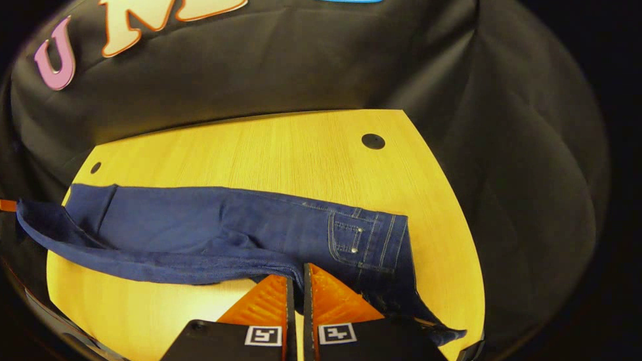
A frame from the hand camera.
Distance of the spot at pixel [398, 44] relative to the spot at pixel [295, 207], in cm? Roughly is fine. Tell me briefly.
I'd say 51cm.
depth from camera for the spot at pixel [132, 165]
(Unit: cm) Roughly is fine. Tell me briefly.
The spot at pixel [132, 165] sits about 43cm away.
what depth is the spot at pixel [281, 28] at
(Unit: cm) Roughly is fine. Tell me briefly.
It's about 33cm away.
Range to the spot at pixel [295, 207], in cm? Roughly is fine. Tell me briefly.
It's roughly 35cm from the lens.
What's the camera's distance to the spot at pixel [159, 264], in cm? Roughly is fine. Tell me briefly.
I'd estimate 23cm.
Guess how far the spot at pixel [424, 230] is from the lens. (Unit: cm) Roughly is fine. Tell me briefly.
About 33cm.
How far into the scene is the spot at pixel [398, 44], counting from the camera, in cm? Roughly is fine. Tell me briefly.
Looks like 40cm.
